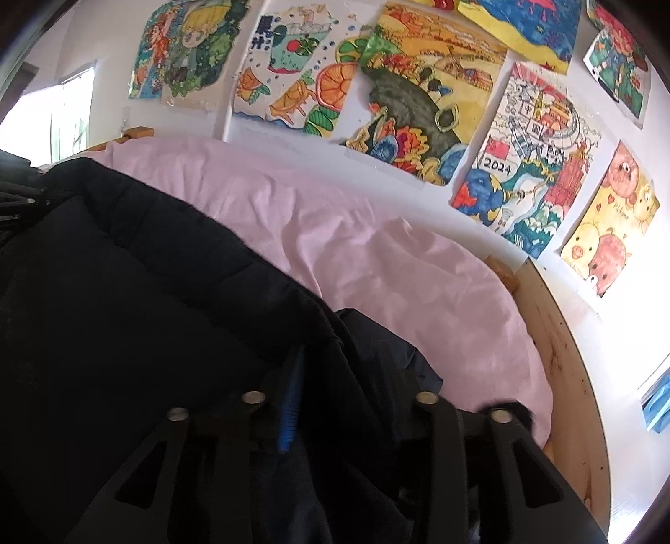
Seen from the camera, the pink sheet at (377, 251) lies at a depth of 39.1 cm.
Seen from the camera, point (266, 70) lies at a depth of 40.7 cm.
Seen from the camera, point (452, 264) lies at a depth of 37.2 cm.
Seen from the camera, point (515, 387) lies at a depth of 21.2 cm.
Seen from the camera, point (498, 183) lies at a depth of 42.0 cm.
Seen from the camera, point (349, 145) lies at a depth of 47.5 cm.
